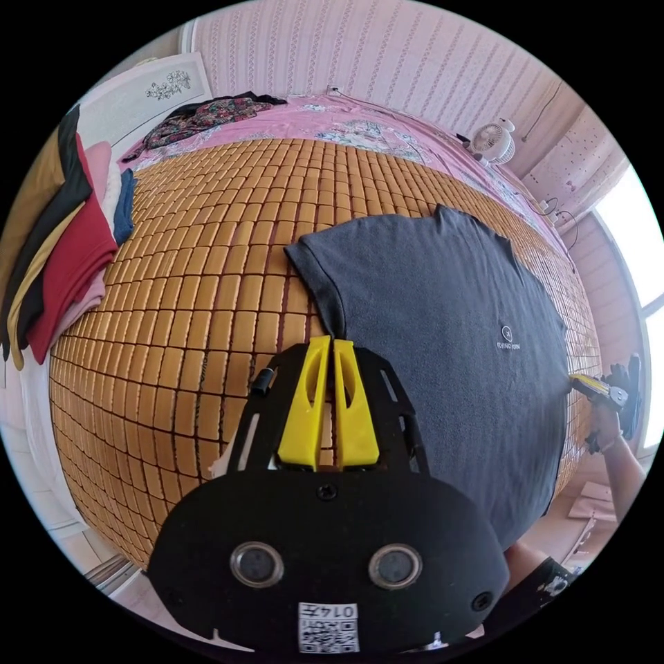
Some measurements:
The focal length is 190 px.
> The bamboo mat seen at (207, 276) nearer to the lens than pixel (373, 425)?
No
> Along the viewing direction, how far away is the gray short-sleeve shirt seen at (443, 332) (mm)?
Approximately 225 mm
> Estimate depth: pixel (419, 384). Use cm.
Approximately 19.9 cm
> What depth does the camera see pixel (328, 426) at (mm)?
Approximately 162 mm
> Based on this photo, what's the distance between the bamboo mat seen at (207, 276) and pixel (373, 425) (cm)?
Approximately 23.3 cm
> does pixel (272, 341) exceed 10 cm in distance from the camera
Yes
